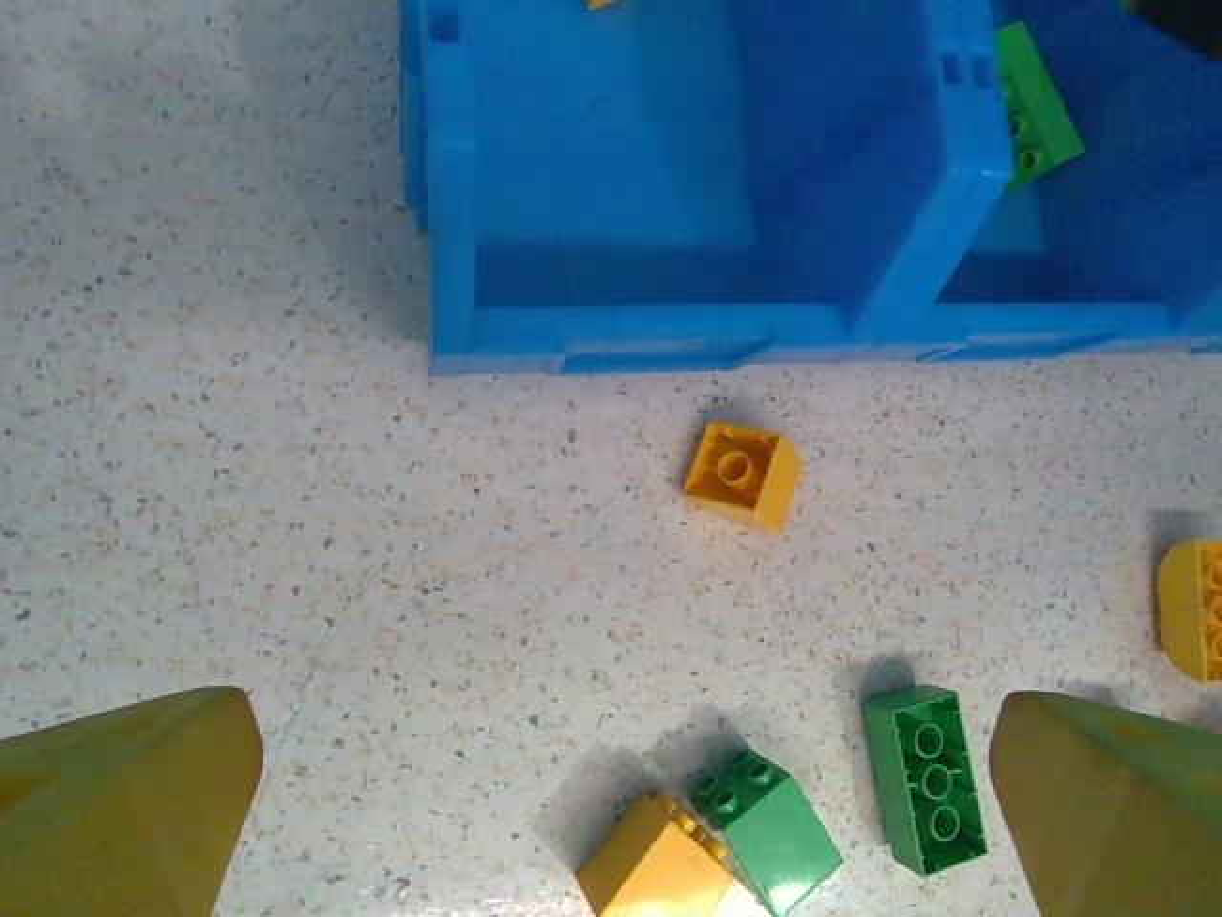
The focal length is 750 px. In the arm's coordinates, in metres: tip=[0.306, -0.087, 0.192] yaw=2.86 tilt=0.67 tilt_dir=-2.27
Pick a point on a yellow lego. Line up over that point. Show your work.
Yellow lego: at (745, 476)
Where the gripper would land: (469, 618)
Offset right in the picture ≈ 0.097 m
Offset up in the picture ≈ 0.052 m
Picture right, in the arm's axes = (cos(yaw), sin(yaw)) = (cos(2.86), sin(2.86)) = (-0.961, 0.278)
Picture up, in the arm's axes = (-sin(yaw), cos(yaw)) = (-0.278, -0.961)
Move = offset right * picture right + offset up * picture up = 0.097 * (-0.961, 0.278) + 0.052 * (-0.278, -0.961) = (-0.108, -0.023) m
New position = tip + move = (0.306, -0.087) + (-0.108, -0.023) = (0.198, -0.110) m
Distance to move = sqrt((-0.108)^2 + (-0.023)^2) = 0.110 m
Lined up before the move (within 0.02 m)? 0.110 >= 0.02, so no
